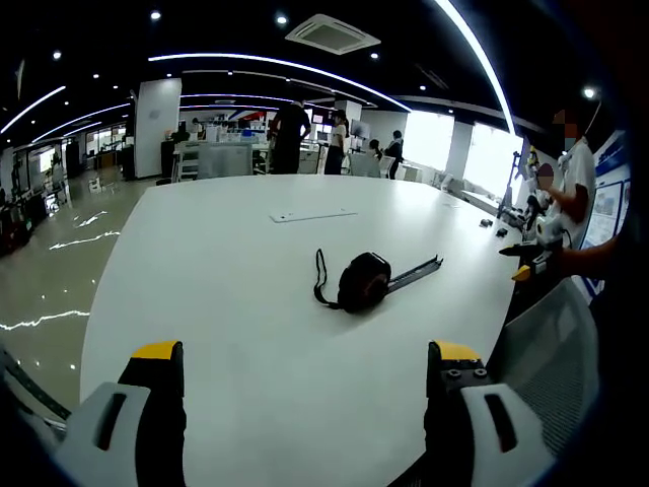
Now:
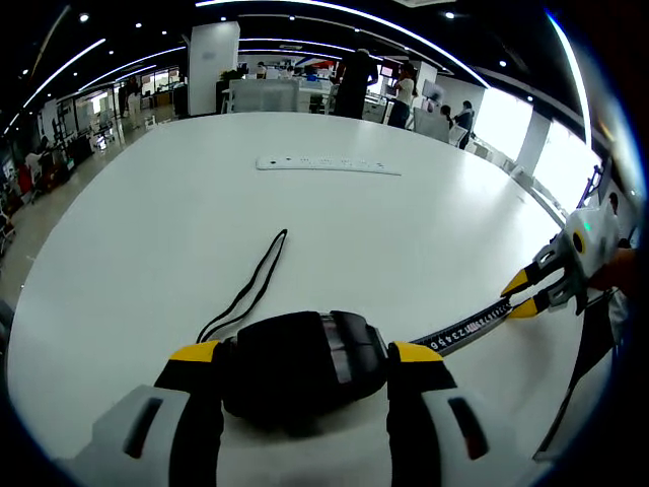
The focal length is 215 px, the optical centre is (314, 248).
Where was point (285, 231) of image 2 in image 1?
[320, 250]
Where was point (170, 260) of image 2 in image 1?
[267, 271]
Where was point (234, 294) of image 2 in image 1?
[313, 277]
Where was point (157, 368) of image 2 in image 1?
[296, 314]
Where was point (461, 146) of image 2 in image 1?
[392, 173]
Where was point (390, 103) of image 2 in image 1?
[324, 149]
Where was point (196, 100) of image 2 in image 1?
[142, 162]
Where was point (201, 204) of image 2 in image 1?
[259, 244]
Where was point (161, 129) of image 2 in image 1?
[151, 194]
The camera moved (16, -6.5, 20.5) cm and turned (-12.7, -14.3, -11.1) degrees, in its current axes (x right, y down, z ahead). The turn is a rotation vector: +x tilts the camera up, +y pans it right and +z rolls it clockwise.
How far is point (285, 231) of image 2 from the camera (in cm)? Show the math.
Match in image 1: (320, 250)
Lens distortion: small
With the camera's turn undone = (320, 250) rotated by (12.7, 14.3, 11.1) degrees = (380, 207)
Shift in x = 380 - 285 = 95 px
Pixels from centre = 380 - 314 = 66 px
Depth = (focal length * move right - pixels from centre * move ahead) / shift = (215 * 16 - 66 * 20.5) / 95 = (3440 - 1353) / 95 = 2087 / 95 = 22.0 cm
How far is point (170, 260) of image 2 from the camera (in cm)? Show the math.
Match in image 1: (267, 271)
Lens distortion: too large to triangulate
Depth ~ 18.5 cm
